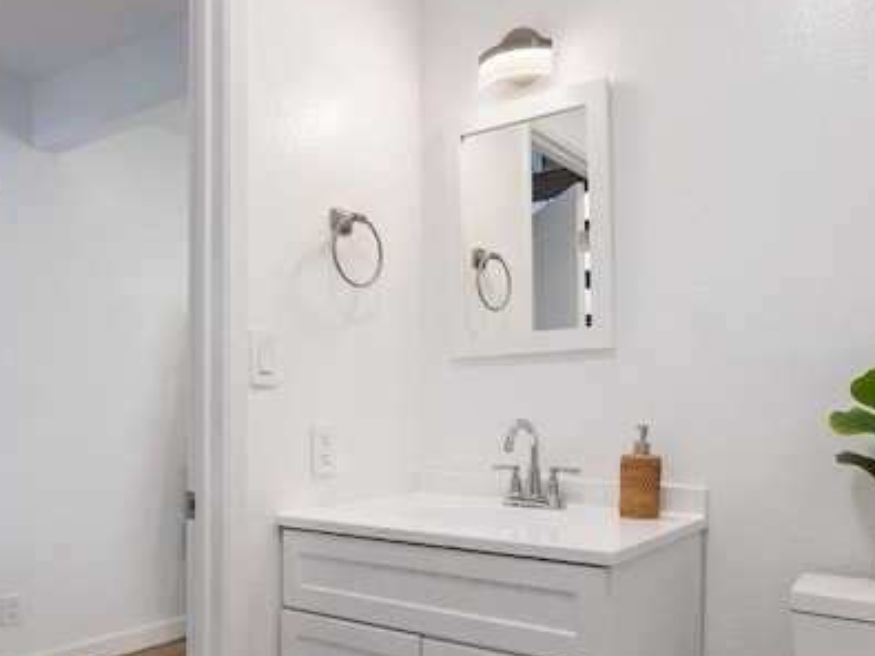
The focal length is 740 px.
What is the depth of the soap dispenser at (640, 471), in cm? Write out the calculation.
Opposite edges: (642, 424), (639, 519)
Real span ≈ 20.7 cm
Apparent span = sqrt((642 - 639)^2 + (519 - 424)^2) = 95 px
Distance from the camera = focal length * real span / apparent span = 740 * 20.7 / 95 = 161.2 cm
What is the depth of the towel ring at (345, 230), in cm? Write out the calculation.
Opposite edges: (356, 211), (356, 289)
Real span ≈ 18.7 cm
Apparent span = 289 - 211 = 78 px
Distance from the camera = focal length * real span / apparent span = 740 * 18.7 / 78 = 177.4 cm
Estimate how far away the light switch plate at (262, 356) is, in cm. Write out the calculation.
Opposite edges: (263, 330), (263, 389)
Real span ≈ 12.7 cm
Apparent span = 389 - 330 = 59 px
Distance from the camera = focal length * real span / apparent span = 740 * 12.7 / 59 = 159.3 cm
